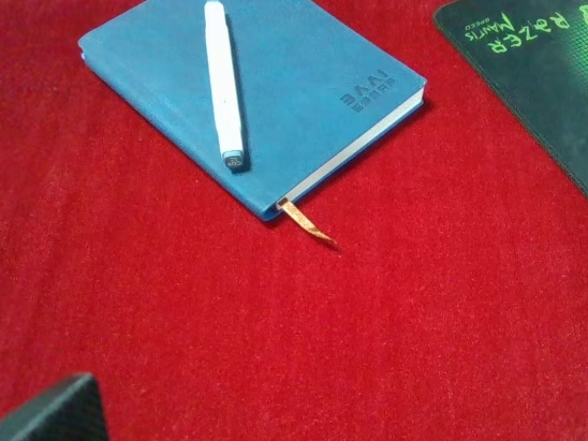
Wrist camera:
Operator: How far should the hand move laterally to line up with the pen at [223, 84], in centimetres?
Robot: Compared with the fingertips, the pen at [223, 84] sits off to the side by 8.6 cm to the left.
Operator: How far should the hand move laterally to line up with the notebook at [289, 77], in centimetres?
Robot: Compared with the fingertips, the notebook at [289, 77] sits off to the side by 4.3 cm to the left.
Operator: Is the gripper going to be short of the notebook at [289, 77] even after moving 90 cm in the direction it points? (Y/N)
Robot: N
